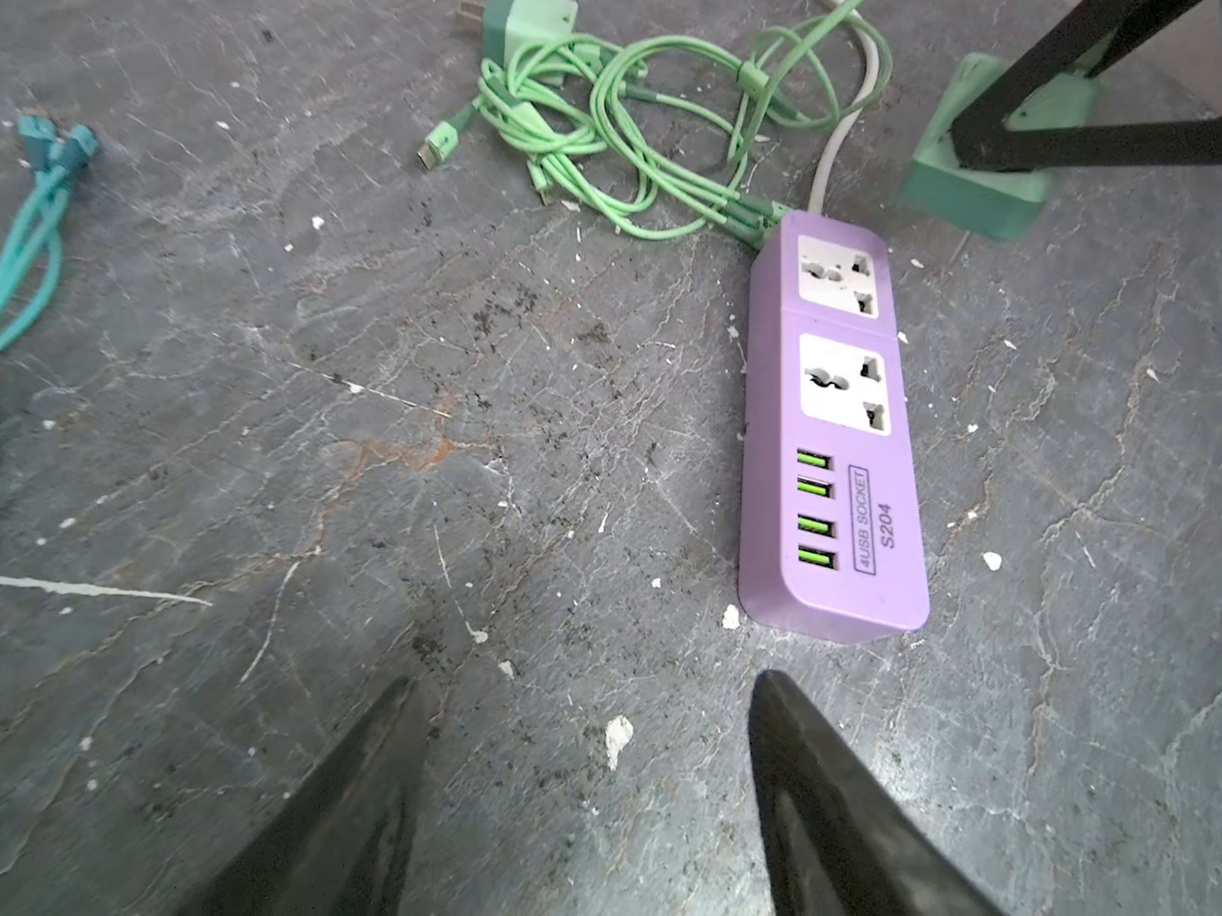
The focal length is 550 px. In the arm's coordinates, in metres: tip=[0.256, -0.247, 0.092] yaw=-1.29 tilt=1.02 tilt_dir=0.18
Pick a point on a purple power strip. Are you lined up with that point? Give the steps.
Purple power strip: at (835, 429)
Where the gripper would land if lowered straight down: (544, 734)
Gap right in the picture ≈ 0.096 m
Gap up in the picture ≈ 0.085 m
Picture right, in the arm's axes = (cos(yaw), sin(yaw)) = (cos(-1.29), sin(-1.29)) = (0.277, -0.961)
Picture up, in the arm's axes = (-sin(yaw), cos(yaw)) = (0.961, 0.277)
Move = gap right × picture right + gap up × picture up = 0.096 × (0.277, -0.961) + 0.085 × (0.961, 0.277) = (0.108, -0.069) m
New position = tip + move = (0.256, -0.247) + (0.108, -0.069) = (0.364, -0.316) m
Length of the move = √(0.108² + (-0.069)²) = 0.128 m
Lined up (within 0.02 m)? 0.128 ≥ 0.02, so no
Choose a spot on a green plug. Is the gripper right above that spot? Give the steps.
Green plug: at (985, 201)
Where the gripper would land if lowered straight down: (544, 734)
Gap right in the picture ≈ 0.132 m
Gap up in the picture ≈ 0.138 m
Picture right, in the arm's axes = (cos(yaw), sin(yaw)) = (cos(-1.29), sin(-1.29)) = (0.277, -0.961)
Picture up, in the arm's axes = (-sin(yaw), cos(yaw)) = (0.961, 0.277)
Move = gap right × picture right + gap up × picture up = 0.132 × (0.277, -0.961) + 0.138 × (0.961, 0.277) = (0.169, -0.089) m
New position = tip + move = (0.256, -0.247) + (0.169, -0.089) = (0.425, -0.336) m
Length of the move = √(0.169² + (-0.089)²) = 0.191 m
Lined up (within 0.02 m)? 0.191 ≥ 0.02, so no
